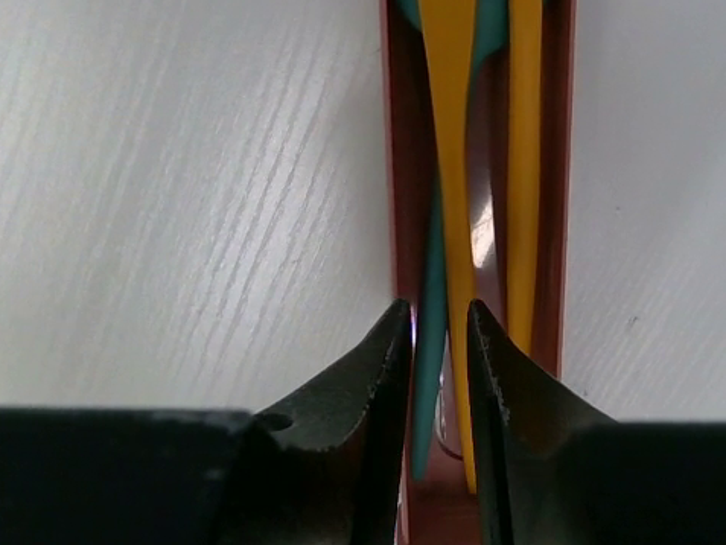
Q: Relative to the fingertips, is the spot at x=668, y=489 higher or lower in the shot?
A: lower
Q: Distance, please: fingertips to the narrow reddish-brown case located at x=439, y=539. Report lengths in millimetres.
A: around 83 millimetres
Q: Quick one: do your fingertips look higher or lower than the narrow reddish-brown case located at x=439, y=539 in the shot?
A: higher
